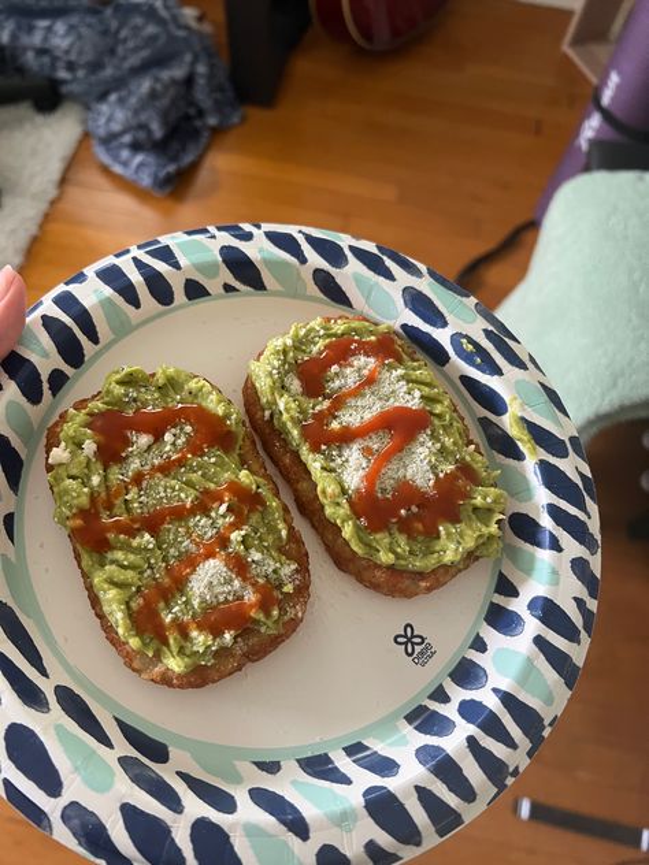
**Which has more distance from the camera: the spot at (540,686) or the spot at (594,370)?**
spot at (594,370)

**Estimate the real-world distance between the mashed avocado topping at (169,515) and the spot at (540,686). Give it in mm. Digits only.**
134

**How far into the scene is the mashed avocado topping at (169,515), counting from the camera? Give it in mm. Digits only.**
418

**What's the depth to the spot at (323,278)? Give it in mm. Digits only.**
472

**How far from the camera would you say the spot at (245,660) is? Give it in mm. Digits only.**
415

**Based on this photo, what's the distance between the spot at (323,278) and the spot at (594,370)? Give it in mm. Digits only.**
109

